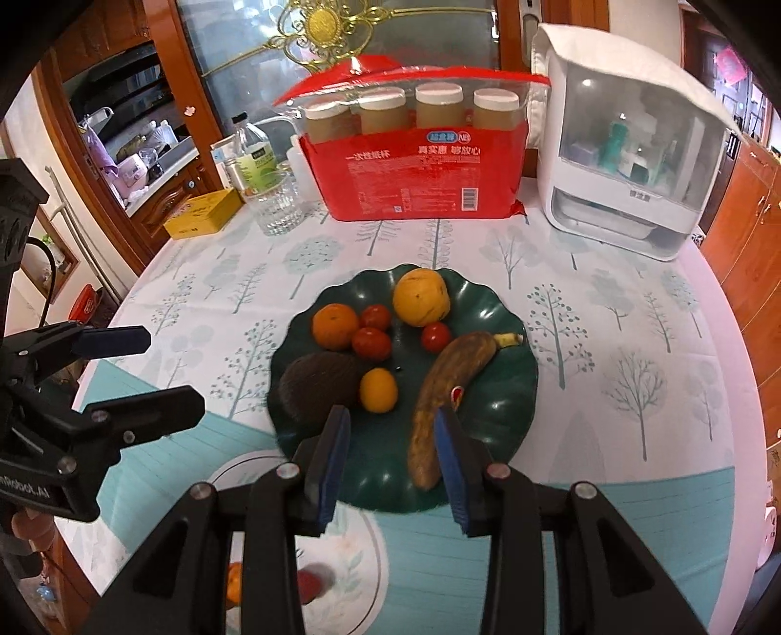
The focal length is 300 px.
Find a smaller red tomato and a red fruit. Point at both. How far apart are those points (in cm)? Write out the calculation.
Smaller red tomato: at (435, 336), depth ≈ 26.4 cm
Red fruit: at (375, 316), depth ≈ 28.8 cm
Gap across the image ≈ 5.8 cm
Depth gap = 28.8 − 26.4 = 2.4 cm
Distance = √(gap across the image² + depth gap²) = √(5.8² + 2.4²) = 6.3 cm
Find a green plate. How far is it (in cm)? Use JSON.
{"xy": [497, 406], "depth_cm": 22.9}
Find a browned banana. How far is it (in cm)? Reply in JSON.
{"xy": [470, 351], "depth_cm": 23.9}
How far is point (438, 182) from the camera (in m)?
0.348
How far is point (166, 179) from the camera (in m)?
1.031
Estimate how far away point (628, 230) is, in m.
0.309
